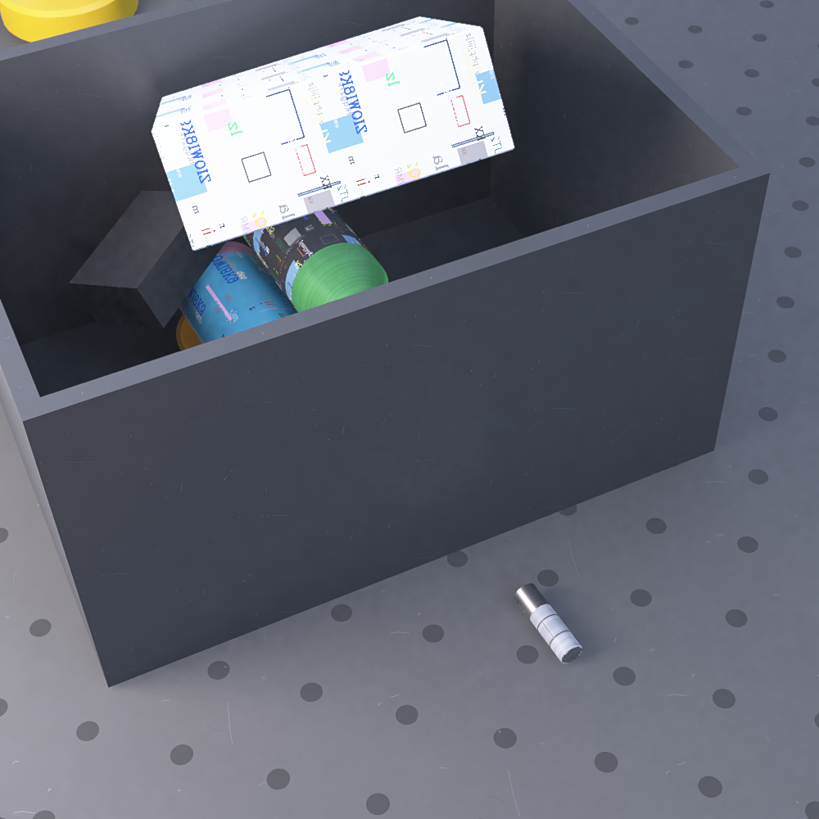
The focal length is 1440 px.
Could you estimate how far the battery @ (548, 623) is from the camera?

80.9 cm.

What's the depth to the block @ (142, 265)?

86.8 cm.

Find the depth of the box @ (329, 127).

70.9 cm.

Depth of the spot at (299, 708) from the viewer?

79.1 cm.

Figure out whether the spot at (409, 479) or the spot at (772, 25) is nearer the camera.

The spot at (409, 479).

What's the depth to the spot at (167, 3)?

129.1 cm.

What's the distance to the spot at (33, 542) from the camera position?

87.4 cm.

